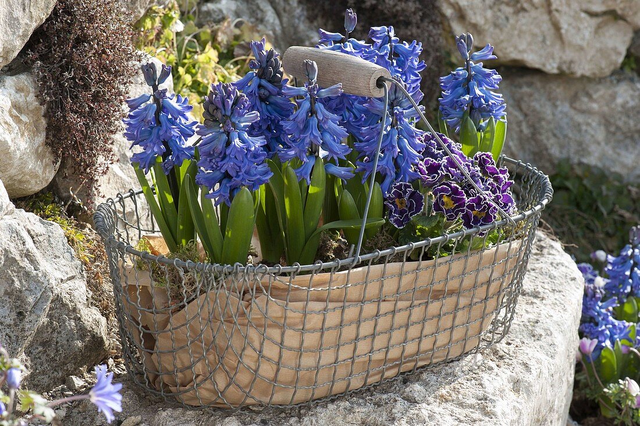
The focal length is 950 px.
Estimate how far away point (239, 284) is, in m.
0.954
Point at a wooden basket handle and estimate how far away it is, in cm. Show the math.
Pixel: (336, 70)
Edges: (283, 55), (390, 77)
Apparent size = √((390 - 283)² + (77 - 55)²) = 109 px
True size ≈ 11.2 cm
Depth = focal length · true size / apparent size = 950 · 11.2 / 109 = 97.6 cm
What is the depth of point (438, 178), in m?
1.026
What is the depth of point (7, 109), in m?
1.101
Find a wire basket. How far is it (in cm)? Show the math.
Pixel: (312, 310)
Edges: (123, 332), (519, 284)
Apparent size = √((519 - 123)² + (332 - 284)²) = 399 px
True size ≈ 42.4 cm
Depth = focal length · true size / apparent size = 950 · 42.4 / 399 = 101.0 cm
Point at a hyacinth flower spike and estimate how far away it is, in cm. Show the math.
Pixel: (162, 153)
Edges: (151, 62), (174, 250)
Apparent size = √((174 - 151)² + (250 - 62)²) = 189 px
True size ≈ 20.0 cm
Depth = focal length · true size / apparent size = 950 · 20.0 / 189 = 100.5 cm
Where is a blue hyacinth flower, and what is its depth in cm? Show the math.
Pixel: (230, 145)
Edges: (225, 84), (230, 203)
Apparent size = √((230 - 225)² + (203 - 84)²) = 119 px
True size ≈ 11.7 cm
Depth = focal length · true size / apparent size = 950 · 11.7 / 119 = 93.4 cm
